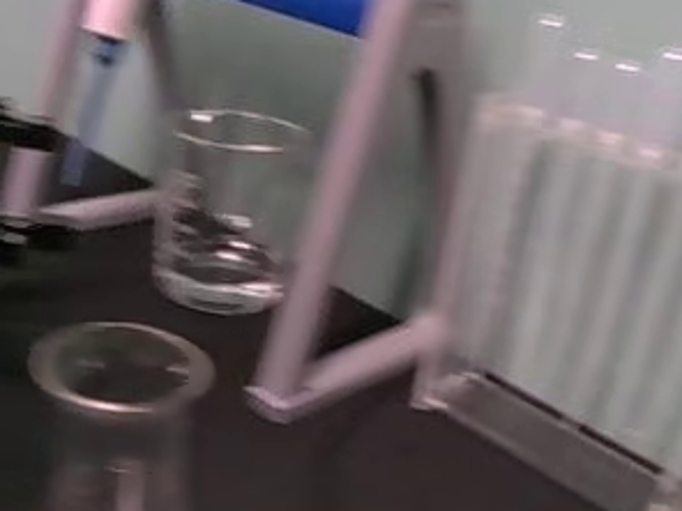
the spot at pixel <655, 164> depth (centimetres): 41.6
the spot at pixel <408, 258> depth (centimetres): 61.5
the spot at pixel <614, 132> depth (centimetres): 43.4
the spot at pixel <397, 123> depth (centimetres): 57.0
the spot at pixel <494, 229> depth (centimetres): 49.4
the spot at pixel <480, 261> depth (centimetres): 50.5
